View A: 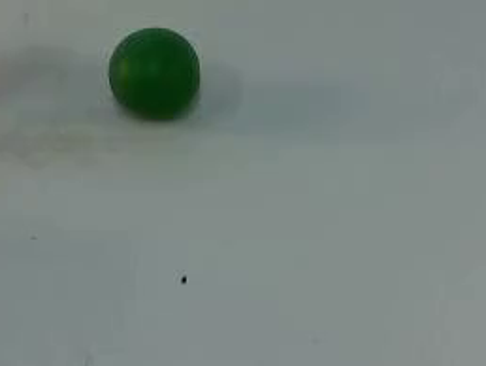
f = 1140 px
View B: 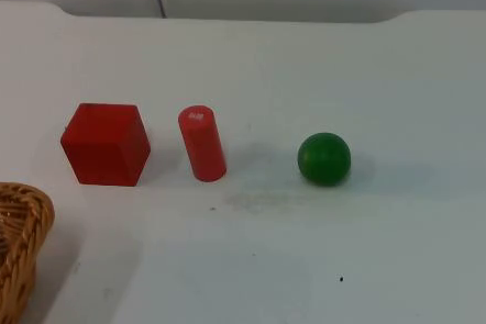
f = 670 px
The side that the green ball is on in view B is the right.
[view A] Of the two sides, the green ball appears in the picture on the left.
